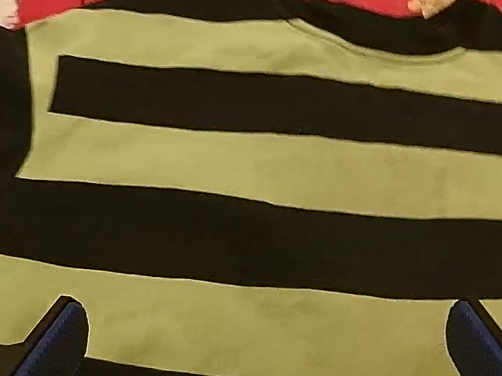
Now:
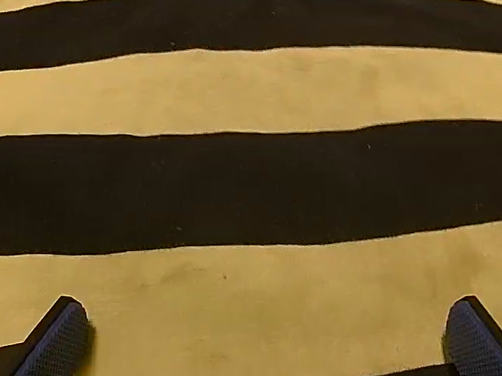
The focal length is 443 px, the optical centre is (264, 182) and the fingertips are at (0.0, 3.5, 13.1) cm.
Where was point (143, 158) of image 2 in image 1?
[274, 223]
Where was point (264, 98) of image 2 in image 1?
[363, 186]
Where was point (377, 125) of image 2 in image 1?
[440, 218]
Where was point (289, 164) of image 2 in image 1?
[374, 240]
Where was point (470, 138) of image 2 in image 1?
out of view
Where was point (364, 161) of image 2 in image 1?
[426, 244]
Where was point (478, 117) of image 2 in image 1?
out of view
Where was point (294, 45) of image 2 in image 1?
[388, 142]
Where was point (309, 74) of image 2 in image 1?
[397, 169]
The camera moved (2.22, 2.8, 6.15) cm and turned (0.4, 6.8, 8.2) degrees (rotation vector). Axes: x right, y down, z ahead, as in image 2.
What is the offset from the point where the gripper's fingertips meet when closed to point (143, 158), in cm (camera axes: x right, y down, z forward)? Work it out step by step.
Same point in image 1: (274, 223)
Lens distortion: small
With the camera's turn undone = (274, 223) rotated by (-0.4, -6.8, -8.2) degrees = (227, 228)
Disparity in x = 227 - 143 = 84 px
Pixels from centre = 227 - 264 = -37 px
Depth = (focal length * move right - pixels from centre * move ahead) / disparity = (443 * 2.22 - (-37) * 6.15) / 84 = (983.46 - (-227.55)) / 84 = 1211.01 / 84 = 14.4 cm
Right of the camera = (x - centre x) * depth / focal length = (143 - 264) * 14.4 / 443 = -3.9 cm
Down from the camera = (y - centre y) * depth / focal length = (158 - 182) * 14.4 / 443 = -0.8 cm
Offset = (right, down, depth) - fingertips = (-3.9, -0.8, 14.4) - (0.0, 3.5, 13.1) = (-3.9, -4.3, 1.3) cm
Between the fingers? no
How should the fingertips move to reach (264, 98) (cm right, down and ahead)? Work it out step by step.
Same point in image 1: (363, 186)
Lens distortion: small
With the camera's turn undone = (363, 186) rotated by (-0.4, -6.8, -8.2) degrees = (309, 179)
Disparity in y = 179 - 98 = 81 px
Pixels from centre = 179 - 182 = -3 px
Depth = (focal length * move down - pixels from centre * move ahead) / disparity = (443 * 2.8 - (-3) * 6.15) / 81 = (1240.4 - (-18.45)) / 81 = 1258.85 / 81 = 15.5 cm
Right of the camera = (x - centre x) * depth / focal length = (264 - 264) * 15.5 / 443 = 0.0 cm
Down from the camera = (y - centre y) * depth / focal length = (98 - 182) * 15.5 / 443 = -2.9 cm
Offset = (right, down, depth) - fingertips = (0.0, -2.9, 15.5) - (0.0, 3.5, 13.1) = (0.0, -6.4, 2.4) cm
Between the fingers? no
